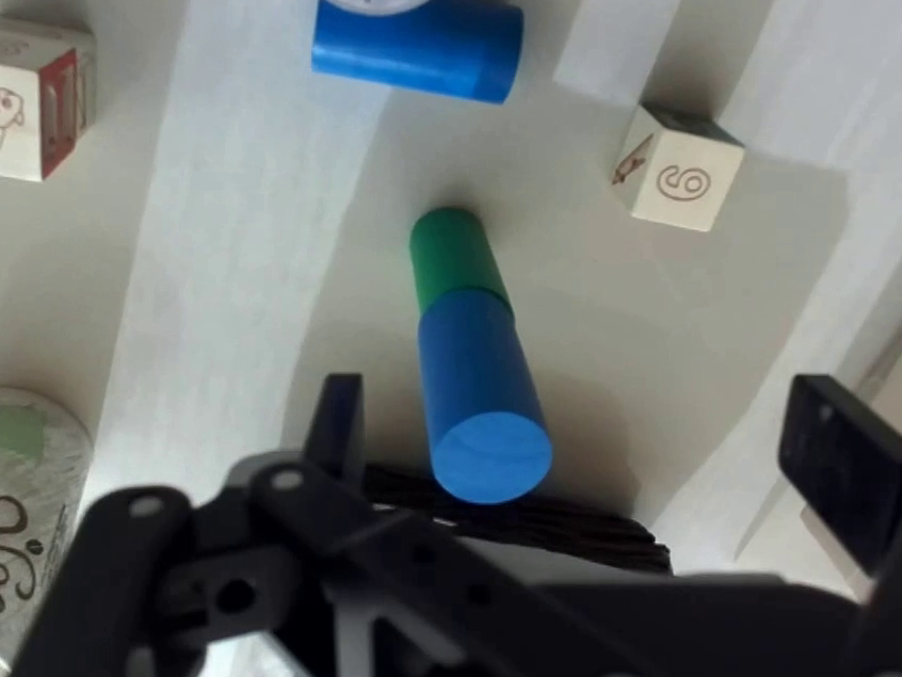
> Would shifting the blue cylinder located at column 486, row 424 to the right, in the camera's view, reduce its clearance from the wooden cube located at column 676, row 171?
yes
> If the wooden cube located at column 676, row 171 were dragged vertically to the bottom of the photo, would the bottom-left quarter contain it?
no
